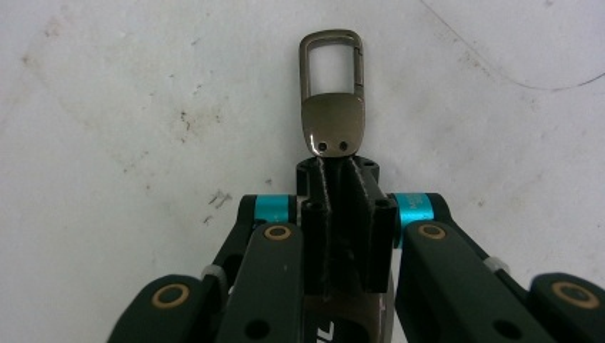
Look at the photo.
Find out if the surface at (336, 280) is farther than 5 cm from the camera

Yes.

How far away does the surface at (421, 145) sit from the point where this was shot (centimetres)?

It's roughly 10.7 cm from the lens.

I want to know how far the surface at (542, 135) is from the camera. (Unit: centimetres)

It's 10.2 cm away.

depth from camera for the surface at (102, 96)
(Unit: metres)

Around 0.122 m.

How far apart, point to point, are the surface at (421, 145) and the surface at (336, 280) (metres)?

Just about 0.055 m.

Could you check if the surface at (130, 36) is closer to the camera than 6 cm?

No.

